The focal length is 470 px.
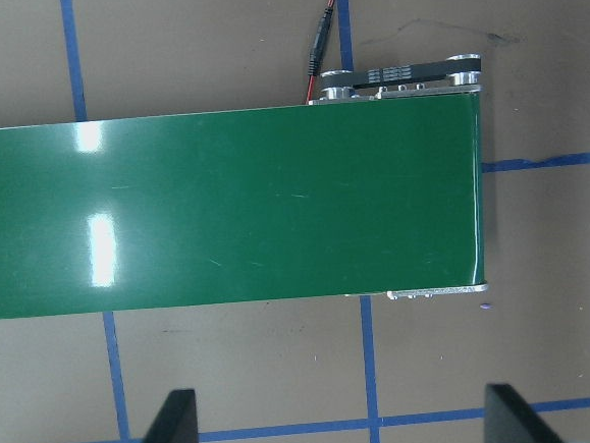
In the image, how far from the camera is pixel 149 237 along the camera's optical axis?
0.372 m

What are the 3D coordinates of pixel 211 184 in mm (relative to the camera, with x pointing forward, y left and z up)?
(366, 65, 28)

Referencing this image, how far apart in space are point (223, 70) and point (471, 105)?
213mm

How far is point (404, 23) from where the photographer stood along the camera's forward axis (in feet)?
1.362

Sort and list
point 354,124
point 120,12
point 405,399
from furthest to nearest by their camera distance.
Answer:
point 405,399, point 120,12, point 354,124

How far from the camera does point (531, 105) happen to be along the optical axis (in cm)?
42.3

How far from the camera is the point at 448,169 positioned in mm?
363

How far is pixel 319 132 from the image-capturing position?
35.9cm

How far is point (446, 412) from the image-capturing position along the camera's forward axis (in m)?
0.463

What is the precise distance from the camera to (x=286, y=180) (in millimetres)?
365

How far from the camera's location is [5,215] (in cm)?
37.1

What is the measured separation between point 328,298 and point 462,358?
0.144m

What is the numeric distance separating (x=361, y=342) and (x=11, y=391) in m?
0.344

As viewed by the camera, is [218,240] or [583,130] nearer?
[218,240]

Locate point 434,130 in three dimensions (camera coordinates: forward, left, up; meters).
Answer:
(0.359, -0.107, 0.069)

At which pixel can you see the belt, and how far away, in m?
[229,212], 0.368 m

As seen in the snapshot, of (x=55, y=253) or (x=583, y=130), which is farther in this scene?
(x=583, y=130)

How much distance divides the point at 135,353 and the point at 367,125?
30.7 cm
